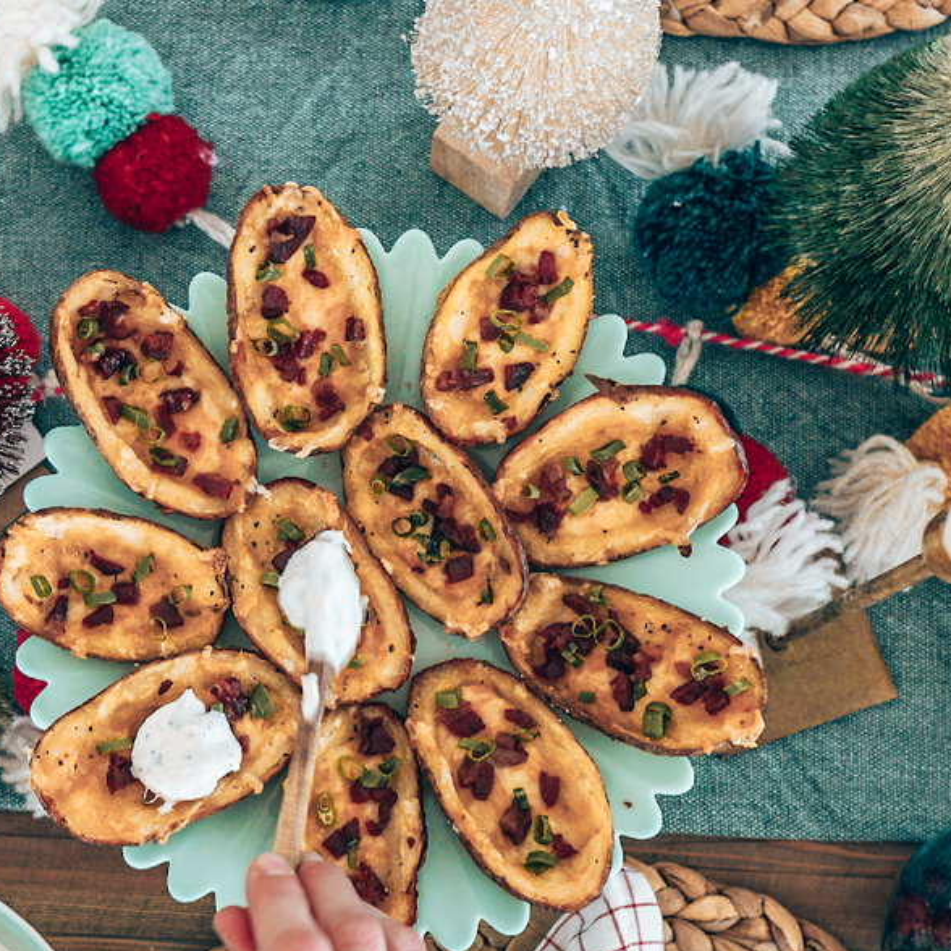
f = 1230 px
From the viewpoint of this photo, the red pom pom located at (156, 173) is 53.7cm away.
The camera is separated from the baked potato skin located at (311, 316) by 50.4cm.
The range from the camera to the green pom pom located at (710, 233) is 51.7cm.
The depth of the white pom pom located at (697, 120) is 54.7cm.
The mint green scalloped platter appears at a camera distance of 48.4cm.
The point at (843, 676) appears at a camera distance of 55.6cm.
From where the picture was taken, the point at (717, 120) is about 54.6cm away.
